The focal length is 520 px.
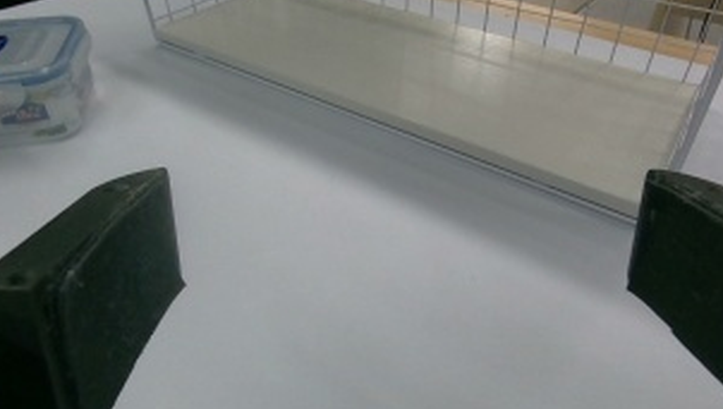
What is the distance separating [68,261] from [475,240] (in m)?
0.217

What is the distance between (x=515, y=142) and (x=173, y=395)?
216mm

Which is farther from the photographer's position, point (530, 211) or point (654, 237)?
point (530, 211)

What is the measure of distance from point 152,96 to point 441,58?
0.699 feet

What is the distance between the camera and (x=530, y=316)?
0.736 ft

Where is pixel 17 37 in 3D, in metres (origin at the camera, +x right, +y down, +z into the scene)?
(-0.218, -0.106, 0.327)

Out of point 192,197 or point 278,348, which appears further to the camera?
point 192,197

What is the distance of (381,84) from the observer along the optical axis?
352 millimetres

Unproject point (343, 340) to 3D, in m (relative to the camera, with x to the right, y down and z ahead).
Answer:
(-0.007, 0.056, 0.220)

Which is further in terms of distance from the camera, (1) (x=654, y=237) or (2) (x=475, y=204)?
(2) (x=475, y=204)

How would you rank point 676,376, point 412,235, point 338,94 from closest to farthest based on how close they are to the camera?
point 676,376, point 412,235, point 338,94

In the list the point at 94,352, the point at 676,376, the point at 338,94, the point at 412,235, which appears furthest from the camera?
the point at 338,94

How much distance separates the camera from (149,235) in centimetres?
8.3

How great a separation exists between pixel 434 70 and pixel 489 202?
5.05 inches

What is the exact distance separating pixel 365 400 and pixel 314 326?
4.0 centimetres

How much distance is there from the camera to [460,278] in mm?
242

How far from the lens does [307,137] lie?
33.1 cm

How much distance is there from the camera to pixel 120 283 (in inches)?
2.91

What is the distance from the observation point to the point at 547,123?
12.29 inches

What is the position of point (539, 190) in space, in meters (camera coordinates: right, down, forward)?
(0.099, -0.008, 0.287)

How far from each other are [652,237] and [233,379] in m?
0.168

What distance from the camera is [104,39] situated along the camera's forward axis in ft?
1.482

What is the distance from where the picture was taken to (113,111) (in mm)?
361
